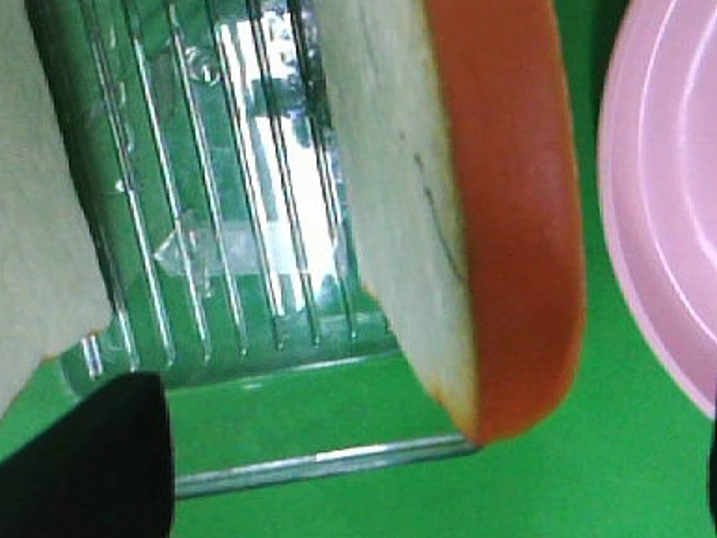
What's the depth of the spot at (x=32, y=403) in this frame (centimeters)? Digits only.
29.0

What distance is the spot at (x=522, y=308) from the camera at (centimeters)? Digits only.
13.3

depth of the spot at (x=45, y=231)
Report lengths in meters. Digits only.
0.242

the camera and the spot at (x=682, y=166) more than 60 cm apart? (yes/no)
no

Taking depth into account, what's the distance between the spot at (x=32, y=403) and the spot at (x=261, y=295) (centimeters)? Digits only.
7.7

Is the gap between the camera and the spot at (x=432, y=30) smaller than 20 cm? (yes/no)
yes

